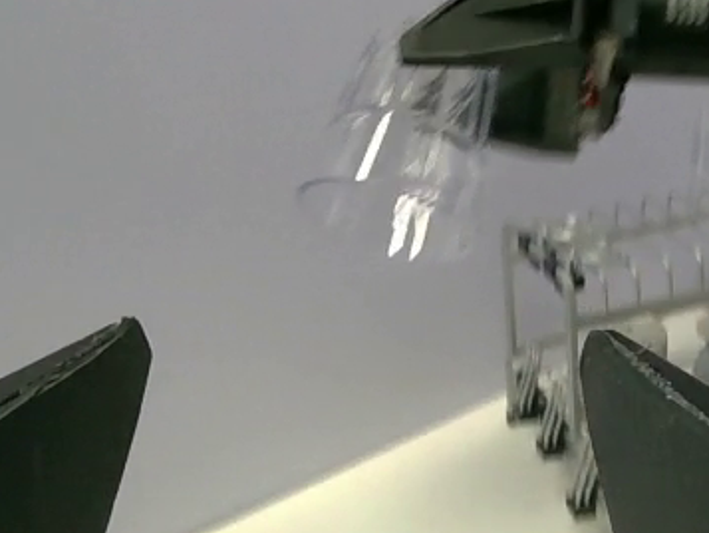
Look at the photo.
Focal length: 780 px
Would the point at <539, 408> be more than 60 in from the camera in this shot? nope
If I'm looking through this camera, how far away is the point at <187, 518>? The depth is 30.1 in.
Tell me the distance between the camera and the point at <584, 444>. 26.3 in from the camera.
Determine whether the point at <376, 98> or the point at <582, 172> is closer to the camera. The nearer one is the point at <376, 98>.
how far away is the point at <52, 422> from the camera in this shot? I'd say 4.4 in.
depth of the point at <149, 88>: I'd say 24.8 in.
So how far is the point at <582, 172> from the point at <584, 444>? Straight line: 13.0 in.
